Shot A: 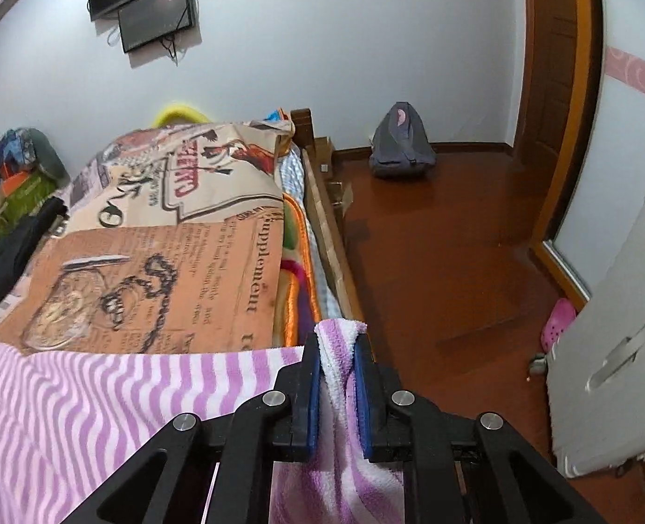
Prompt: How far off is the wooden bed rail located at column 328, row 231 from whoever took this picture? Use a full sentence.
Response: The wooden bed rail located at column 328, row 231 is at a depth of 54.3 cm.

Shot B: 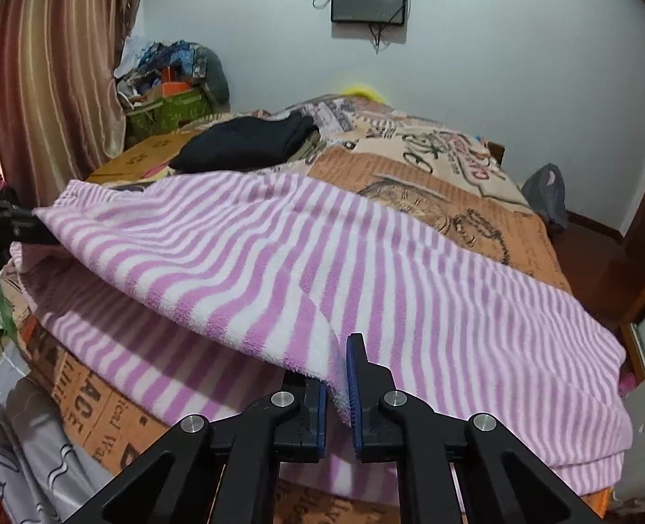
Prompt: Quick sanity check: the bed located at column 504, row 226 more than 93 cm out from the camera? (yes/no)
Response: no

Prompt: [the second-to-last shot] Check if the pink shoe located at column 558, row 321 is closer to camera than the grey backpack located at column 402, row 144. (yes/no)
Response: yes

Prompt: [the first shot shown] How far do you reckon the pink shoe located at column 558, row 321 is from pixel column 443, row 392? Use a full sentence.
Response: The Euclidean distance from the pink shoe located at column 558, row 321 to pixel column 443, row 392 measures 43.6 cm.

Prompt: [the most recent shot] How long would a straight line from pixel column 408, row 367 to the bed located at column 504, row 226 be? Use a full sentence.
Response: From pixel column 408, row 367 to the bed located at column 504, row 226 it is 35.4 cm.

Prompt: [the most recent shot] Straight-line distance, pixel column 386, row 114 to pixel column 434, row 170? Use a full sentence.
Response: Pixel column 386, row 114 and pixel column 434, row 170 sit about 43.9 cm from each other.

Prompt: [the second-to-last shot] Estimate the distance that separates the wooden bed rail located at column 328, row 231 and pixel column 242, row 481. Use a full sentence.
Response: Measured in 3D, the distance from the wooden bed rail located at column 328, row 231 to pixel column 242, row 481 is 50.9 cm.

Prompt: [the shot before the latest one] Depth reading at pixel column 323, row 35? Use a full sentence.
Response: Pixel column 323, row 35 appears at a camera distance of 114.7 cm.

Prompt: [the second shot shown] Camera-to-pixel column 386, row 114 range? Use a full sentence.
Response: Looking through the camera, pixel column 386, row 114 is about 78.2 cm away.

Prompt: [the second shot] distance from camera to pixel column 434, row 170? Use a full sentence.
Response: The scene depth at pixel column 434, row 170 is 45.4 cm.

